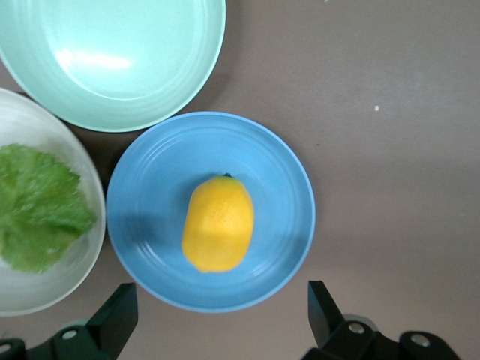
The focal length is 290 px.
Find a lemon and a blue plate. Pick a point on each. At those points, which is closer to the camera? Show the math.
Lemon: at (218, 223), depth ~ 23.7 cm
Blue plate: at (277, 187), depth ~ 27.5 cm
Compare the depths: 23.7 < 27.5
Closer: lemon
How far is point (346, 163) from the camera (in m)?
0.284
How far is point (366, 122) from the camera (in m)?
0.275
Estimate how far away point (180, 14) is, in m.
0.249
